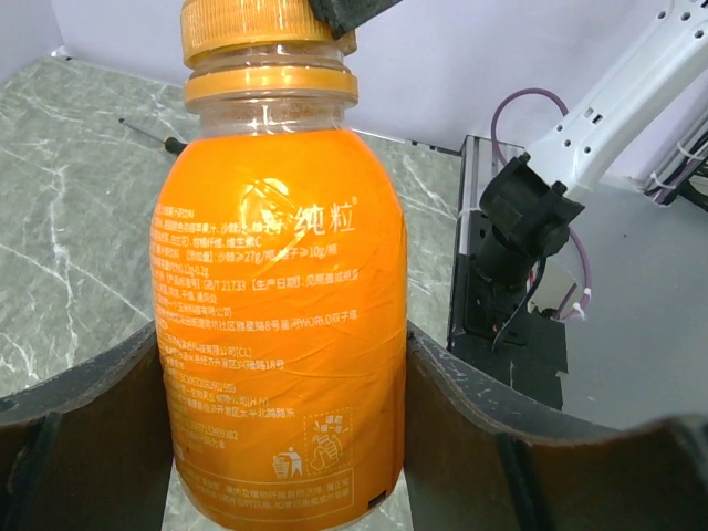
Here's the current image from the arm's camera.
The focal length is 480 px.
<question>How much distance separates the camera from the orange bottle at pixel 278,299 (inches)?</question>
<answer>It's about 3.6 in away.</answer>
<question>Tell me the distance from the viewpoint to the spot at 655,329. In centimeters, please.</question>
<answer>Estimated at 57.9 cm.</answer>
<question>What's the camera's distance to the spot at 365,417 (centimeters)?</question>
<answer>It's about 10.5 cm away.</answer>
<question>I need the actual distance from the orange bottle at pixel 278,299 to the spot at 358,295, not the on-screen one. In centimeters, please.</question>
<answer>Roughly 1.7 cm in a straight line.</answer>
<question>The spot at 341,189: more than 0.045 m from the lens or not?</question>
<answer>Yep</answer>
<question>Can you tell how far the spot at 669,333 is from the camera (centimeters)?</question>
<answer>I'd estimate 58.0 cm.</answer>
